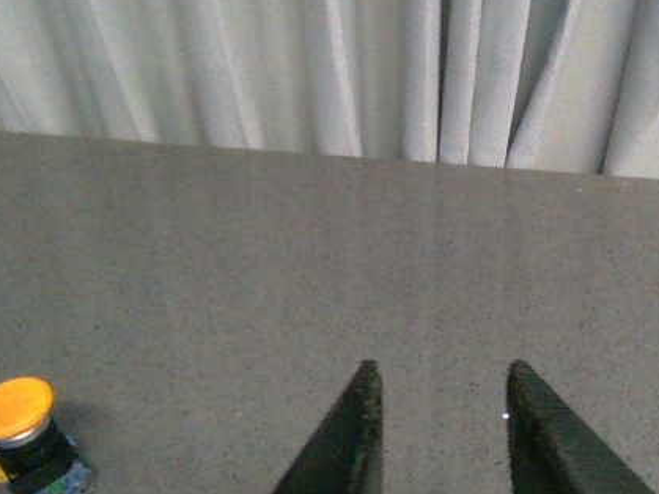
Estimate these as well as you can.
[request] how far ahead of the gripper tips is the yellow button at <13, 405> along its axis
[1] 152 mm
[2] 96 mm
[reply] 1
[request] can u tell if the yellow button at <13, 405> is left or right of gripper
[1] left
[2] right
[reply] 1
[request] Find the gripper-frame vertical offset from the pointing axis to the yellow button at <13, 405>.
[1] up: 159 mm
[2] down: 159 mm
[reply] 2
